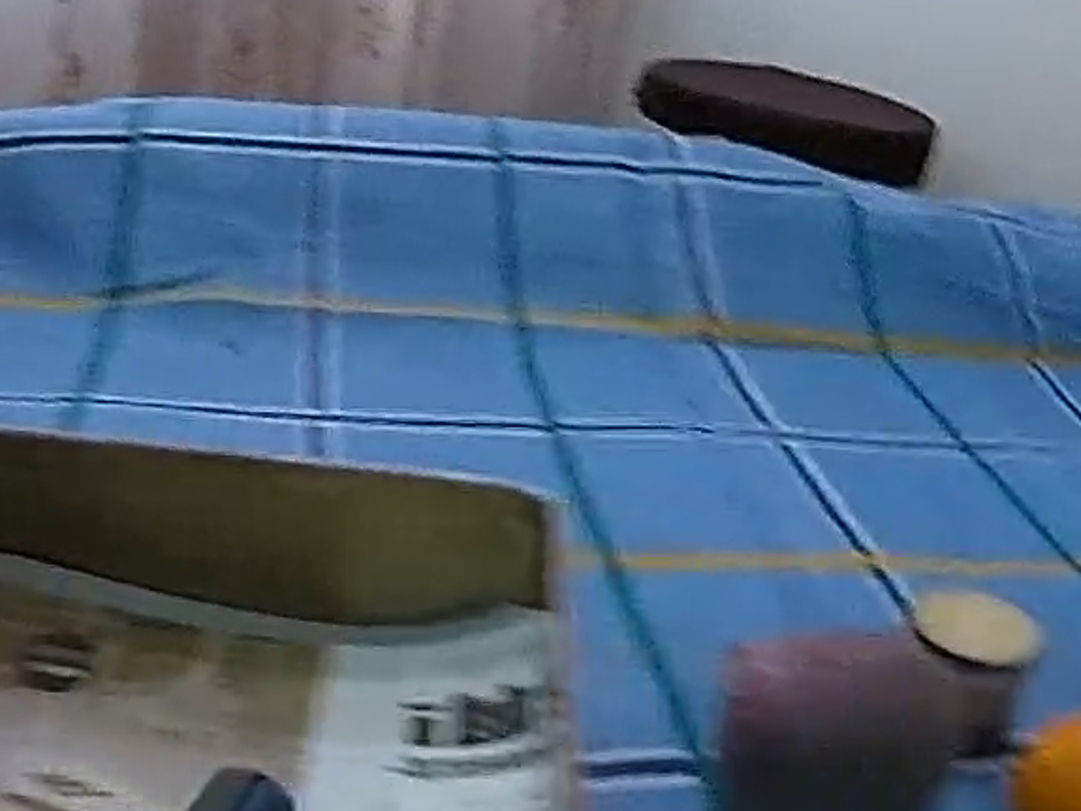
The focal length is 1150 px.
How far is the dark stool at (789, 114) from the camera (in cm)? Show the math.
Actual size: about 58.1 cm
Edges: (639, 77), (931, 150)
Size in the image = sqrt((931 - 639)^2 + (150 - 77)^2) = 301 px
Depth = focal length * actual size / size in the image = 1150 * 58.1 / 301 = 222.0 cm
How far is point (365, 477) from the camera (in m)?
0.241
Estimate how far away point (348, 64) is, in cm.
164.1
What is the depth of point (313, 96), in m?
1.542
